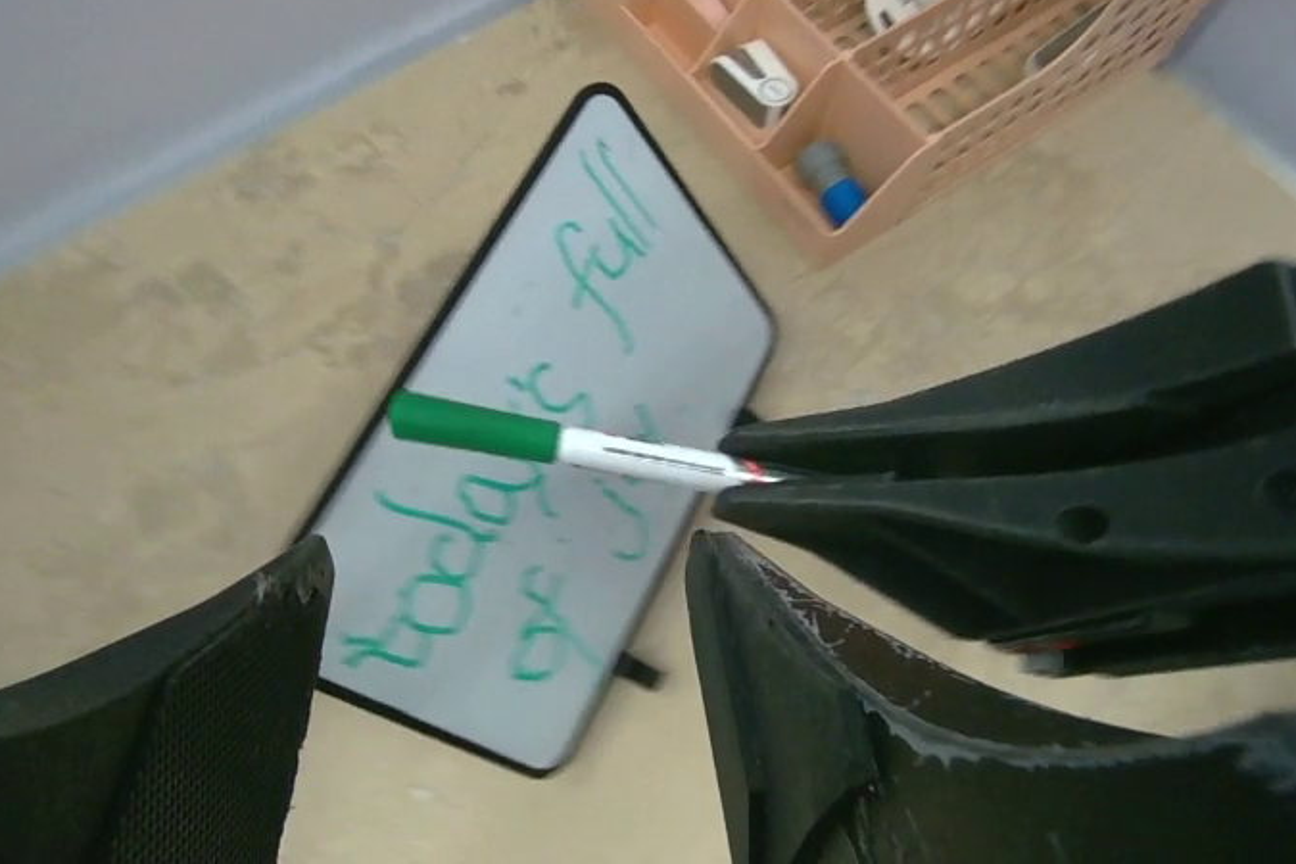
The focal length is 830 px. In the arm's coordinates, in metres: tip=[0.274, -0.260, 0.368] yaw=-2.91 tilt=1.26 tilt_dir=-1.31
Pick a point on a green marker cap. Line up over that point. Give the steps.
Green marker cap: at (429, 421)
Where the gripper would land: (610, 709)
Gap right in the image ≈ -0.028 m
Gap up in the image ≈ 0.041 m
Image right, in the arm's axes = (cos(yaw), sin(yaw)) = (cos(-2.91), sin(-2.91)) = (-0.973, -0.230)
Image up, in the arm's axes = (-sin(yaw), cos(yaw)) = (0.230, -0.973)
Move = gap right × image right + gap up × image up = -0.028 × (-0.973, -0.230) + 0.041 × (0.230, -0.973) = (0.037, -0.033) m
Target = tip + move = (0.274, -0.260) + (0.037, -0.033) = (0.311, -0.293) m
Distance to move = √(0.037² + (-0.033)²) = 0.050 m
Lined up before the move (within 0.02 m)? 0.050 ≥ 0.02, so no
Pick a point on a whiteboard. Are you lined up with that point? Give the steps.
Whiteboard: at (605, 331)
Where the gripper would land: (610, 709)
Gap right in the image ≈ 0.007 m
Gap up in the image ≈ 0.166 m
Image right, in the arm's axes = (cos(yaw), sin(yaw)) = (cos(-2.91), sin(-2.91)) = (-0.973, -0.230)
Image up, in the arm's axes = (-sin(yaw), cos(yaw)) = (0.230, -0.973)
Move = gap right × image right + gap up × image up = 0.007 × (-0.973, -0.230) + 0.166 × (0.230, -0.973) = (0.031, -0.163) m
Target = tip + move = (0.274, -0.260) + (0.031, -0.163) = (0.305, -0.423) m
Distance to move = √(0.031² + (-0.163)²) = 0.166 m
Lined up (within 0.02 m)? 0.166 ≥ 0.02, so no
